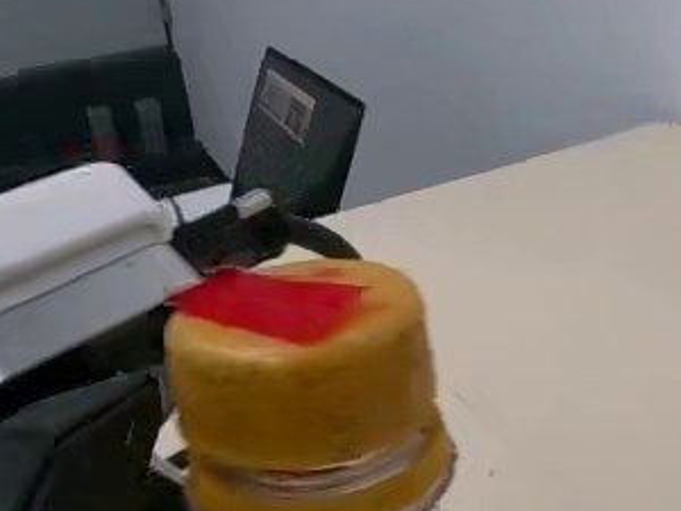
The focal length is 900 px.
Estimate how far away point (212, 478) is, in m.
0.092
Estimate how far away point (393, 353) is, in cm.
8.7
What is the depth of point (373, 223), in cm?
74.6
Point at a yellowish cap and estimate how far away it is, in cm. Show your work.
Location: (273, 405)
Endpoints: (180, 420), (433, 379)
Size in pixels = sqrt((433 - 180)^2 + (420 - 379)^2) = 256 px
Actual size: about 2.6 cm
Depth = focal length * actual size / size in pixels = 900 * 2.6 / 256 = 9.1 cm
